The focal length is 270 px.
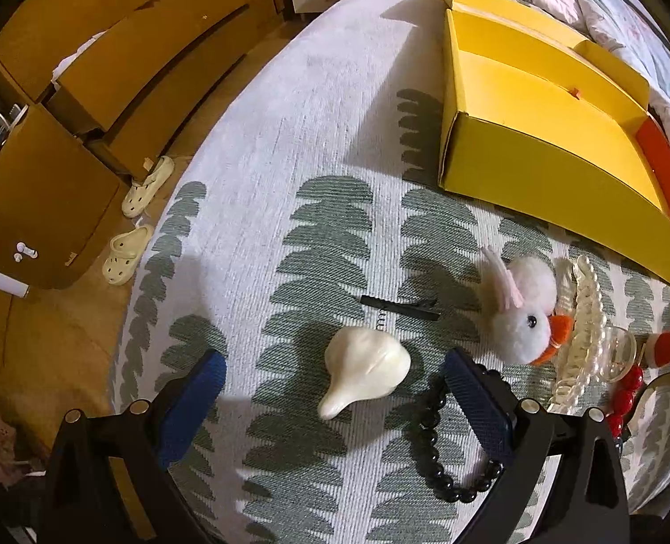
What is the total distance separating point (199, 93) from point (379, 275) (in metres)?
0.96

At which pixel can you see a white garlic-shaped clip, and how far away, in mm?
[364, 369], 96 mm

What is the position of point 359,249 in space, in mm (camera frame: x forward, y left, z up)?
(146, -13, 12)

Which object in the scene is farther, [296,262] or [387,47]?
[387,47]

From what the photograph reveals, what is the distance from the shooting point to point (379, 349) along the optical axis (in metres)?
0.10

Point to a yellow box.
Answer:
[528, 131]

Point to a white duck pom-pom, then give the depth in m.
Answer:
(523,322), 0.096 m

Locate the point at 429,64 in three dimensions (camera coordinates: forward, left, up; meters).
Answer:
(0.195, -0.091, 0.197)

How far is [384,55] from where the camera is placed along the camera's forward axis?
0.21 m

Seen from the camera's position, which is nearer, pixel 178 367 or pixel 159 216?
pixel 178 367

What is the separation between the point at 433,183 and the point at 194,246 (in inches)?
6.20

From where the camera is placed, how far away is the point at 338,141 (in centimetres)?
17.2

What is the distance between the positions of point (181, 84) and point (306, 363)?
0.92 m

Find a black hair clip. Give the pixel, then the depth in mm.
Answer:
(399, 307), 131 mm

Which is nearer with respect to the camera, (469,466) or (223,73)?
(469,466)

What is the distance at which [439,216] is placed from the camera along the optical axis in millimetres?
147

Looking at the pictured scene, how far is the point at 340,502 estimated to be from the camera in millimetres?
97

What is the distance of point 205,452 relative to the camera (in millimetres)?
107

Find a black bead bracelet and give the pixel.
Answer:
[435, 450]

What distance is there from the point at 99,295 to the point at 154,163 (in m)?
0.48

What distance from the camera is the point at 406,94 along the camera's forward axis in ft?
0.59

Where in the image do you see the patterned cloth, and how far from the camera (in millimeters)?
(293, 162), 172 millimeters

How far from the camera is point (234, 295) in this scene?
141 mm
